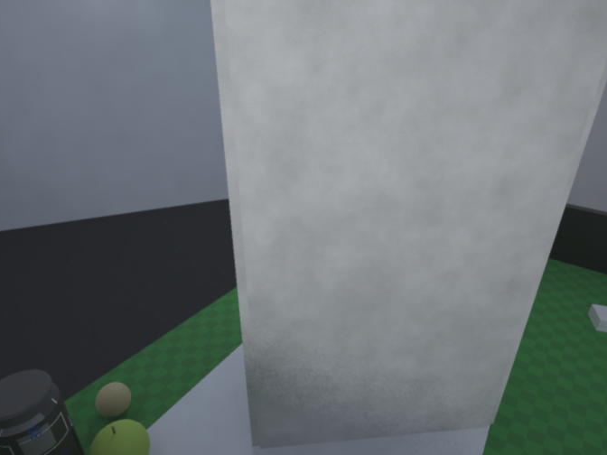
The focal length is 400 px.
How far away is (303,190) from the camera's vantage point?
320 millimetres

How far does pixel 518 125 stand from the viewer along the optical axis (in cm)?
31.1

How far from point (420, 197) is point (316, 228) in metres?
0.091

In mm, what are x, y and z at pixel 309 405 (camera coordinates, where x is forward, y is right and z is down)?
(438, 7, 196)

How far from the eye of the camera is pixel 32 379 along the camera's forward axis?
39.6 cm

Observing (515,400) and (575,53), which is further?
(515,400)

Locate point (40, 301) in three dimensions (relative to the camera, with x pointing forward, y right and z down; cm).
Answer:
(191.2, -124.4, 35.3)

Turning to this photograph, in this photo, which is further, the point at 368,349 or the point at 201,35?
the point at 201,35

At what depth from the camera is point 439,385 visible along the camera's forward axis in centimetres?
44.2

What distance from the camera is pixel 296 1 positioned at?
0.259 metres

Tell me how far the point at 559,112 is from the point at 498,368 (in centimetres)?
28.0

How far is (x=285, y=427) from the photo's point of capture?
1.478 ft

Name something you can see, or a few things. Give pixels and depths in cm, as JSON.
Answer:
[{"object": "jar", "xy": [27, 417], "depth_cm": 36.9}, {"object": "ball", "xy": [113, 399], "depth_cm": 48.6}]

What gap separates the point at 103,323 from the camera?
1774 mm

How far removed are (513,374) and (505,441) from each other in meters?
0.117

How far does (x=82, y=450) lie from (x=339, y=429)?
0.942 feet

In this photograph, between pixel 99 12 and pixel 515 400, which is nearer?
pixel 515 400

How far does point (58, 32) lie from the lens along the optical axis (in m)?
2.227
